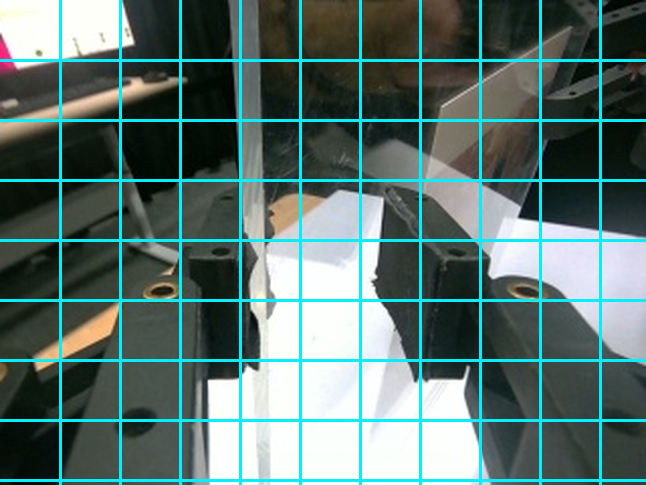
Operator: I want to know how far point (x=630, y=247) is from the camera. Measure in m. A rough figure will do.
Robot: 0.5
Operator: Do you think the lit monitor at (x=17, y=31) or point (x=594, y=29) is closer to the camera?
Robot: point (x=594, y=29)
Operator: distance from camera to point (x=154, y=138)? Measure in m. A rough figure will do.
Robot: 2.4
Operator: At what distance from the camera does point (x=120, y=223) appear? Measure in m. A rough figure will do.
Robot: 2.3
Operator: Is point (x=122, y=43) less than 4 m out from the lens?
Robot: yes
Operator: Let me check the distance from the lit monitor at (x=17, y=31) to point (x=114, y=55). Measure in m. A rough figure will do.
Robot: 0.4
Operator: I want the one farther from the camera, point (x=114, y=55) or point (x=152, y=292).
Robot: point (x=114, y=55)
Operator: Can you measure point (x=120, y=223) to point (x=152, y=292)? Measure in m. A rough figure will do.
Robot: 2.5
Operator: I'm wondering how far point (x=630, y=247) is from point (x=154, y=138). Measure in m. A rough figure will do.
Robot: 2.4
